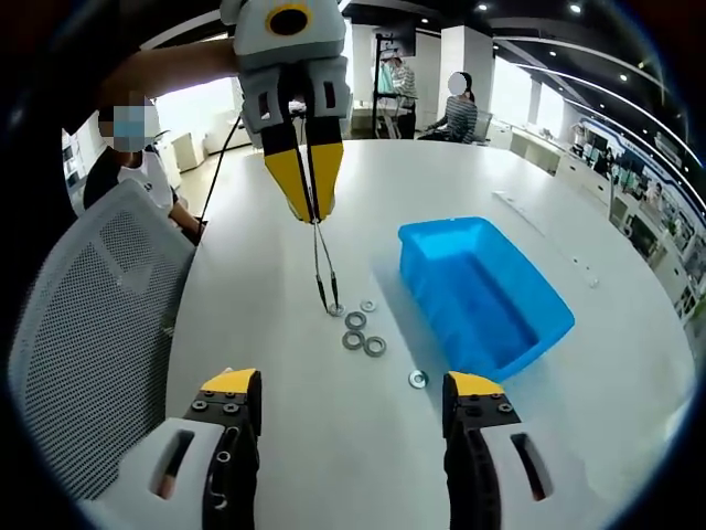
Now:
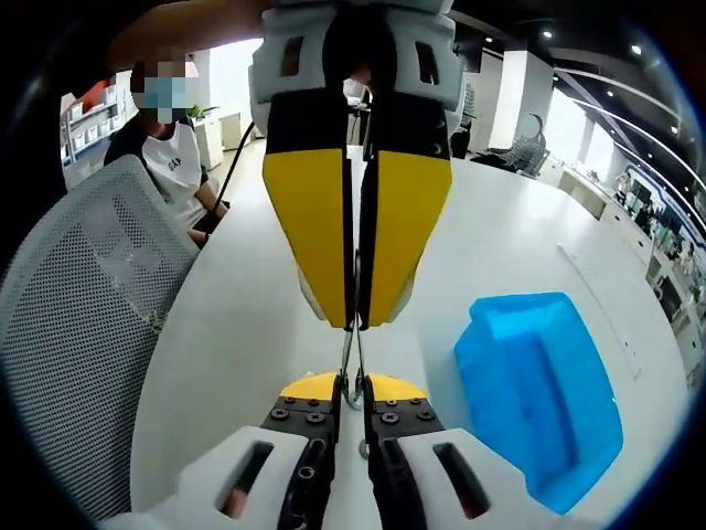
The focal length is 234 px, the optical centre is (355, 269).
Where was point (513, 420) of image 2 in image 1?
[442, 291]
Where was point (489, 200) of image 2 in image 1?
[426, 168]
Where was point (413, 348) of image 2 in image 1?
[368, 273]
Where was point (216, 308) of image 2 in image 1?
[221, 279]
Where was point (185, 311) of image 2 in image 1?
[197, 288]
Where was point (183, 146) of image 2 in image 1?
[152, 171]
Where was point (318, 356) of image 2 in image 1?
[302, 289]
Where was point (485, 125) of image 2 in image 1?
[431, 102]
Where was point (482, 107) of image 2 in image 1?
[425, 86]
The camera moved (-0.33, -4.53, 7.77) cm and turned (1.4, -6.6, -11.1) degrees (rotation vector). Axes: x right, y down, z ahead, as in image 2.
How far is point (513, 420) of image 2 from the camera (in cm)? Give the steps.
Same point in image 1: (442, 291)
Lens distortion: too large to triangulate
Estimated depth ≈ 8.4 cm
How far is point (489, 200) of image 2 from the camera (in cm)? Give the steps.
Same point in image 1: (426, 168)
Lens distortion: too large to triangulate
Estimated depth ≈ 40.7 cm
